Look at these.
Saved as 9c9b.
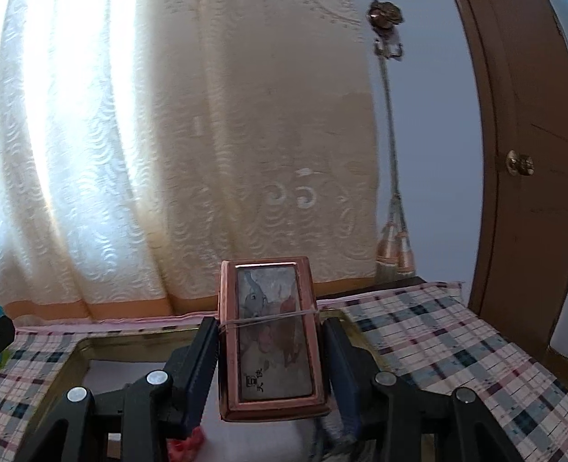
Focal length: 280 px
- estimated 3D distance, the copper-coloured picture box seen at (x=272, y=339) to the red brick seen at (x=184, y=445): 132 mm
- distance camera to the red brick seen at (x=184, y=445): 145 mm
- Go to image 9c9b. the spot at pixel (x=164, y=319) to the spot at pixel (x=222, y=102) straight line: 295 mm
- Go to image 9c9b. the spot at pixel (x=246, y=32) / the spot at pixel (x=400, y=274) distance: 433 mm
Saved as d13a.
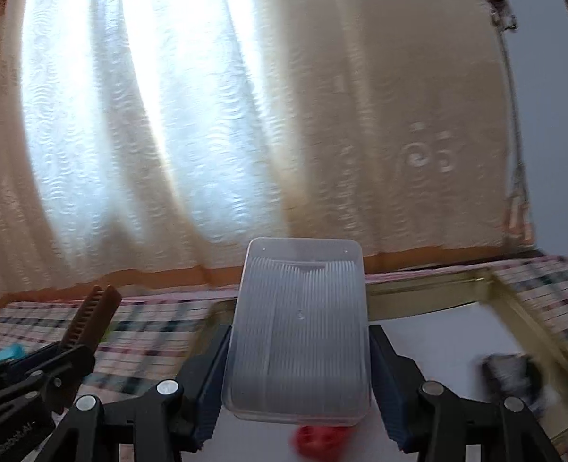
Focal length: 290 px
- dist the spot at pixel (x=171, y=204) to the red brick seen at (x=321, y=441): 333 mm
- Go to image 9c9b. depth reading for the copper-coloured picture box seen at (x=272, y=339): 104 mm
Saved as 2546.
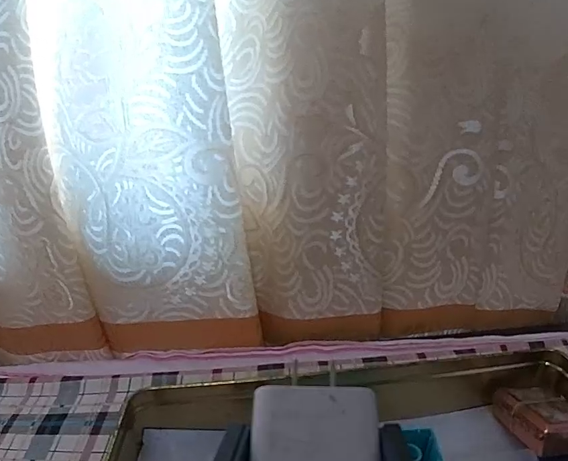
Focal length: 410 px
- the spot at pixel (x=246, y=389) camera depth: 218 mm
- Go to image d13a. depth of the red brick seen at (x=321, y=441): 140 mm
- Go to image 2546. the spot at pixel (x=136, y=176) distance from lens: 284 mm
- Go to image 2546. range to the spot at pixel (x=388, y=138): 297 mm
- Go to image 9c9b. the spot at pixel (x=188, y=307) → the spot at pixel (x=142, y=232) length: 125 mm
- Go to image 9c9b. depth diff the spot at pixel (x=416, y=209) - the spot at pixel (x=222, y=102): 164 mm
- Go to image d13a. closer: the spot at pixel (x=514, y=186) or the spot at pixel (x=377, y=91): The spot at pixel (x=377, y=91)
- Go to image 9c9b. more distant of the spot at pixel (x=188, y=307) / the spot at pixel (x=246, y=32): The spot at pixel (x=188, y=307)
